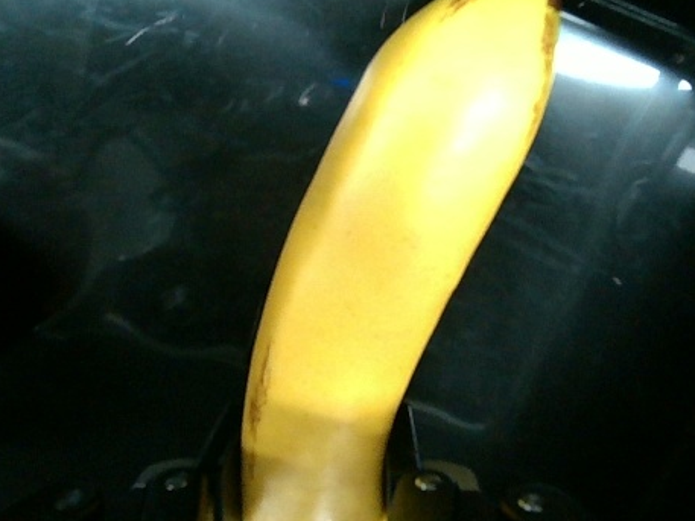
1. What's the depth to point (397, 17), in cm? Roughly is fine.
It's roughly 13 centimeters from the lens.
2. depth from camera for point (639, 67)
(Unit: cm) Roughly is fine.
Its depth is about 14 centimeters.
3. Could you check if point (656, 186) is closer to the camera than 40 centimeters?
yes
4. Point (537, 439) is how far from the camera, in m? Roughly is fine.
Close to 0.17 meters.
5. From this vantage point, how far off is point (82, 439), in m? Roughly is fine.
It's about 0.18 meters away.
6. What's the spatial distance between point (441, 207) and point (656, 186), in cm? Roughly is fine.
Roughly 7 centimeters.
